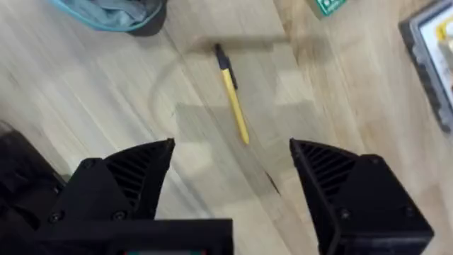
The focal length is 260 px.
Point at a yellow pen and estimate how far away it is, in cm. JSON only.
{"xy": [224, 60], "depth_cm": 33.1}
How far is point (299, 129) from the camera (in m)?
0.38
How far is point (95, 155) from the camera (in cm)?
37.7
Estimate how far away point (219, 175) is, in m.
0.40
